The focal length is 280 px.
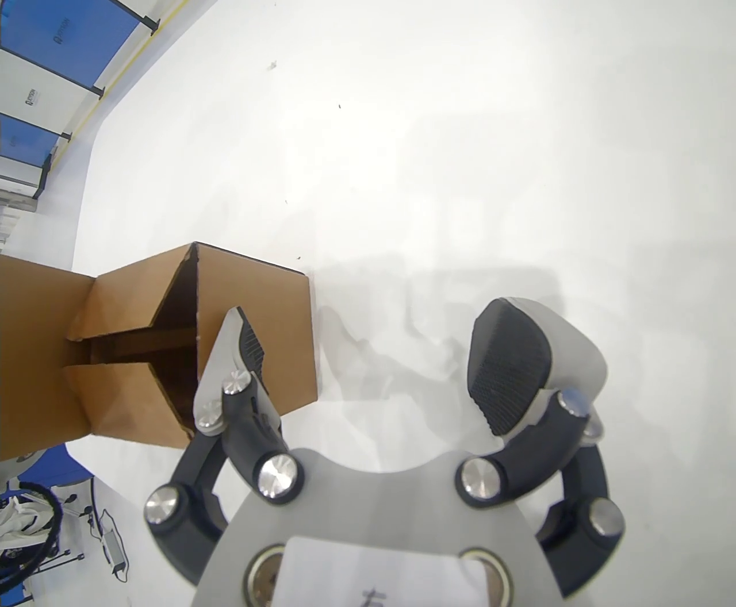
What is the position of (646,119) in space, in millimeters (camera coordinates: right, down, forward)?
(115, -72, 110)

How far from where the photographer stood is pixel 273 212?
0.210 m

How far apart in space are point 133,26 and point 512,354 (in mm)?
4611

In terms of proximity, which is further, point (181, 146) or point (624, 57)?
point (181, 146)

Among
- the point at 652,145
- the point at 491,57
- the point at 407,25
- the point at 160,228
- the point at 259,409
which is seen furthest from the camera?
the point at 160,228

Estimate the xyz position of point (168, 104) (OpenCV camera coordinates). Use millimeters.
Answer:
(-267, -238, 339)

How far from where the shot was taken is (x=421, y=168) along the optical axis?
157 millimetres

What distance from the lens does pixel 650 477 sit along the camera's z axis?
95 mm

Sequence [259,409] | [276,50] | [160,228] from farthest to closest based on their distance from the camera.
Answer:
[160,228], [276,50], [259,409]

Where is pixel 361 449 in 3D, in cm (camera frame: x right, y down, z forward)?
(-0.6, 8.8, 15.0)

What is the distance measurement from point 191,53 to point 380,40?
30.9cm

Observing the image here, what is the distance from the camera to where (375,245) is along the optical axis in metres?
0.163

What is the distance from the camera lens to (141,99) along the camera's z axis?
399 mm

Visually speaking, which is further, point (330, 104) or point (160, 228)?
point (160, 228)

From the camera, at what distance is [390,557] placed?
0.045m

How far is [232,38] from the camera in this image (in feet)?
0.926

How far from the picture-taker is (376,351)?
6.06 inches

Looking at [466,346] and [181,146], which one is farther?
[181,146]

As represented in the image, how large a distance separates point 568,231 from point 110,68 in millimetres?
4959

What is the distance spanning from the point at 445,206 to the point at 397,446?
5.01 inches

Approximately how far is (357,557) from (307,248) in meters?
0.166

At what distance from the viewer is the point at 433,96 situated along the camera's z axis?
159 millimetres

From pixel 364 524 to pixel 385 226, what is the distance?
0.138 m
